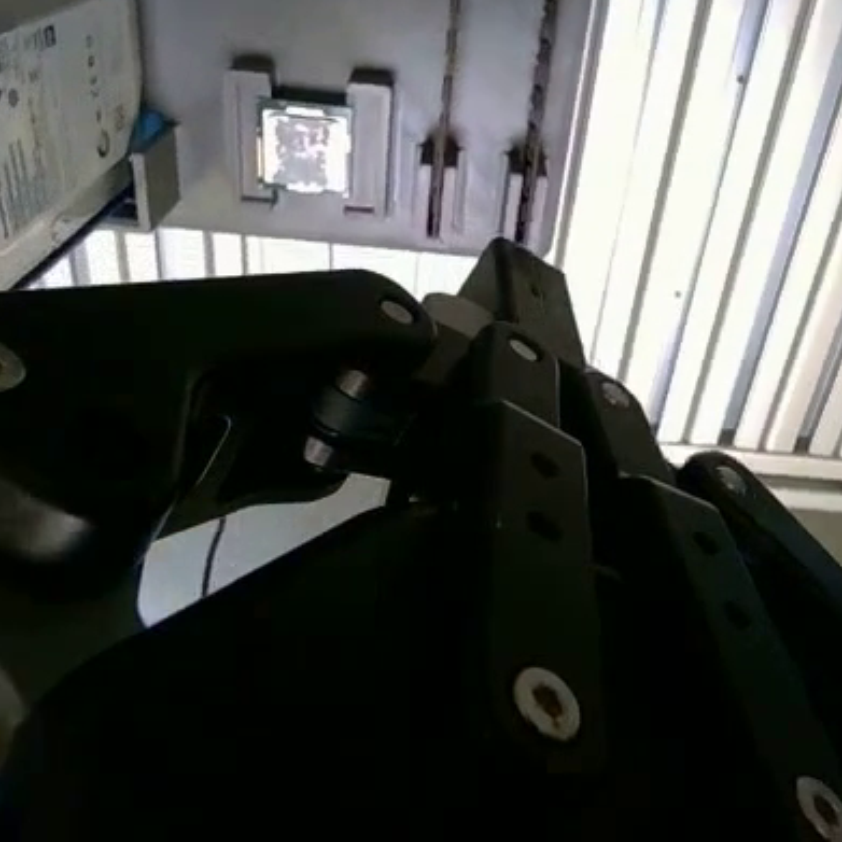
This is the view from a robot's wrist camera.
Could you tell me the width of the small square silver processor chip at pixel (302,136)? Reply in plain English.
The true width of the small square silver processor chip at pixel (302,136) is 1.4 in.
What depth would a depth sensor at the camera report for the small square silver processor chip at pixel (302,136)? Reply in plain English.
From where the picture was taken, the small square silver processor chip at pixel (302,136) is about 13.2 in away.
